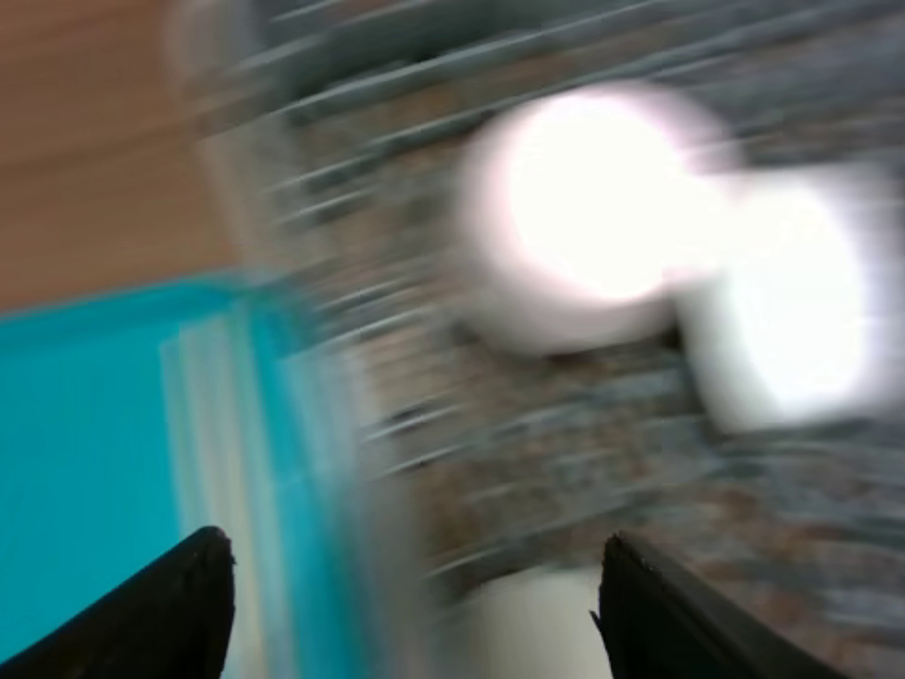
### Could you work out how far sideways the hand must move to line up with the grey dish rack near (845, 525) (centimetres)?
Right: 20.5cm.

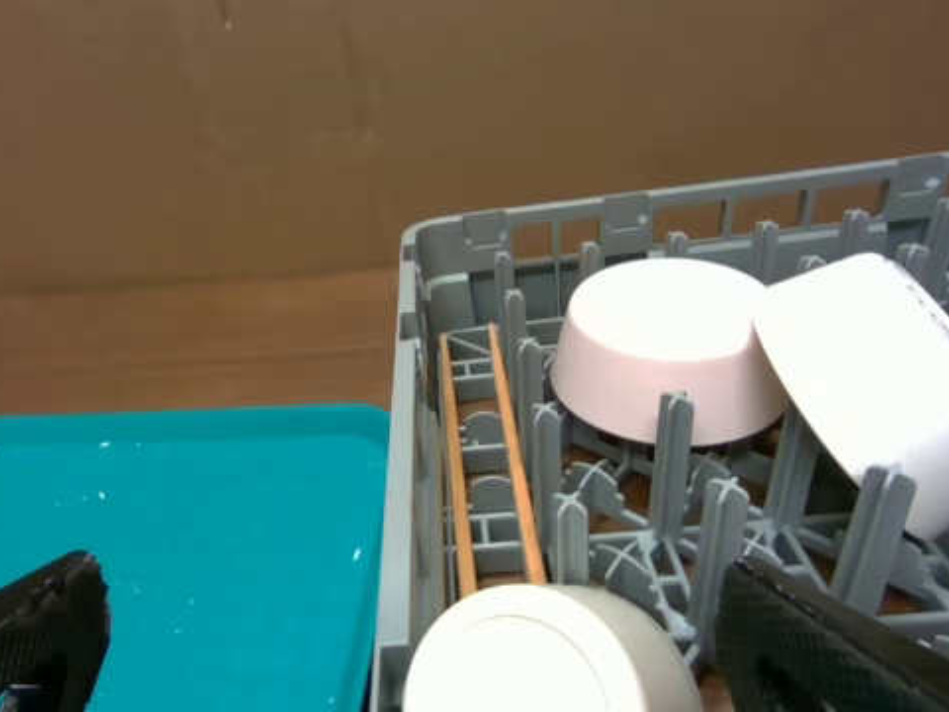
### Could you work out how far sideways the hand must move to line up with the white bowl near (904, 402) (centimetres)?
Right: 16.7cm.

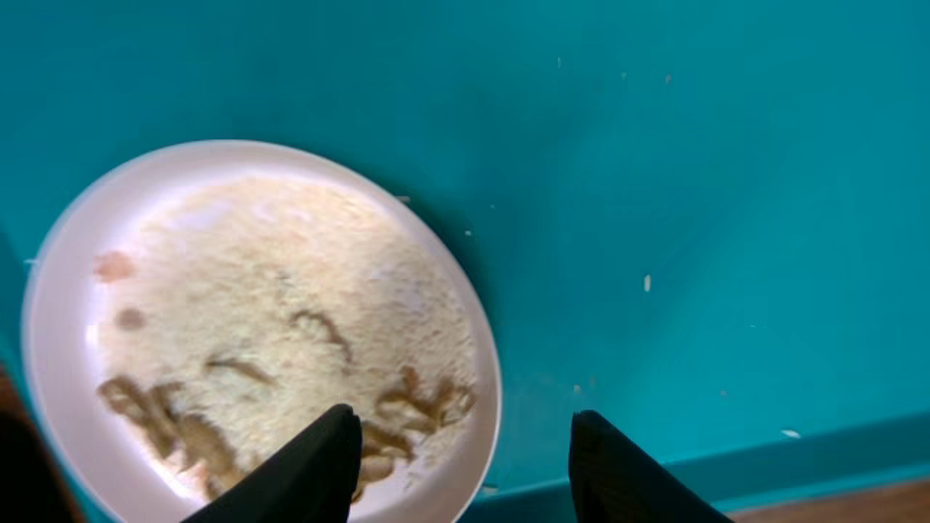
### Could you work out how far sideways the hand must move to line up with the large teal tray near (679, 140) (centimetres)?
Right: 7.7cm.

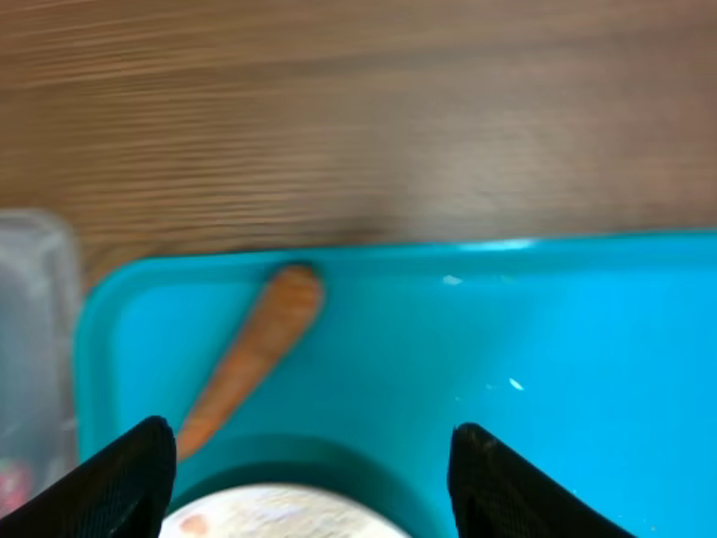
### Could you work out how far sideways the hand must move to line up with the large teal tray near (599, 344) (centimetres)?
Right: 13.2cm.

